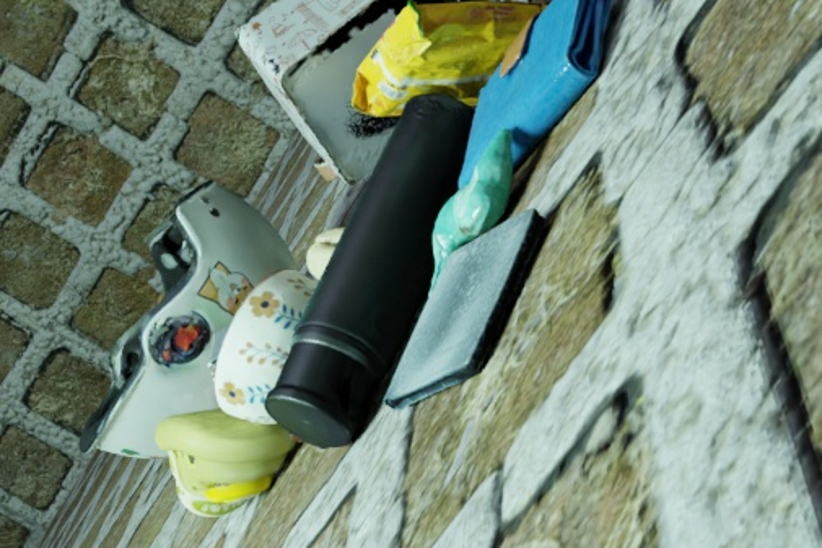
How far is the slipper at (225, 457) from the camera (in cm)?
114.8
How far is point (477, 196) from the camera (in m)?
0.887
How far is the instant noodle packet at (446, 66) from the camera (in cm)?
103.4
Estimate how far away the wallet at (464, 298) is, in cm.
80.6
